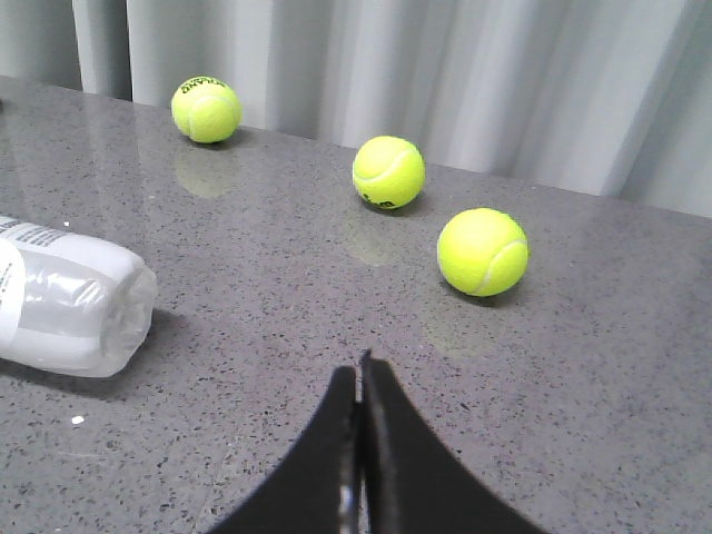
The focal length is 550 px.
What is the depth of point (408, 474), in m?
0.073
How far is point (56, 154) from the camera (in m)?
0.520
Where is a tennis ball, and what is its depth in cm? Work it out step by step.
Position in the image: (483, 250)
Edges: (437, 252), (527, 252)
Span in the image = 527 − 437 = 90 px
Real span ≈ 6.5 cm
Depth = focal length × real span / span in the image = 550 × 6.5 / 90 = 39.7 cm
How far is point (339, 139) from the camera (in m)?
0.654
